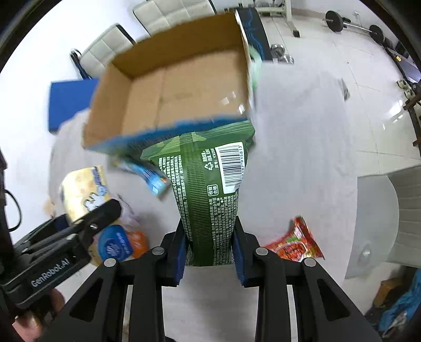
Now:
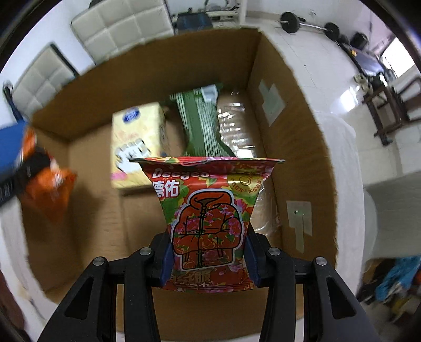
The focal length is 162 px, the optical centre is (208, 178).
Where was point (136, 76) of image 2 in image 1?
[167, 45]
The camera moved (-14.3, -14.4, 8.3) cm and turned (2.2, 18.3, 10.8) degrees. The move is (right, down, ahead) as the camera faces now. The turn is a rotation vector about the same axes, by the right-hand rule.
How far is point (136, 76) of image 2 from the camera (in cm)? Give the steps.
Match in image 1: (167, 45)
Lens distortion: too large to triangulate
Estimated depth ≈ 13.5 cm
